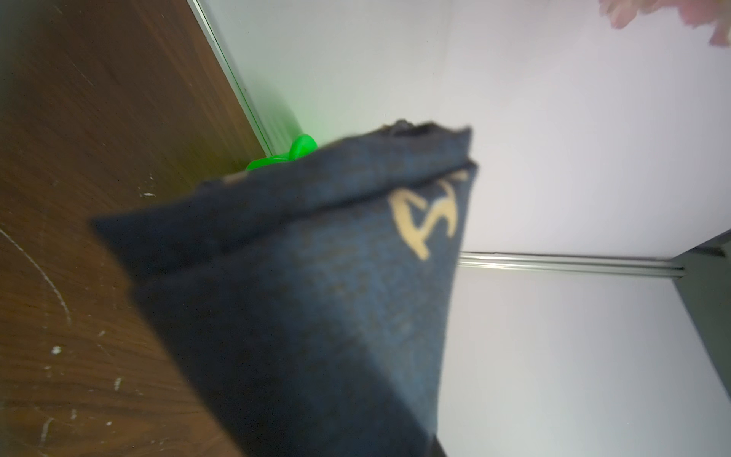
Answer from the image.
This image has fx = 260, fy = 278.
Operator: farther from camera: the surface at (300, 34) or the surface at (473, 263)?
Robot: The surface at (473, 263)
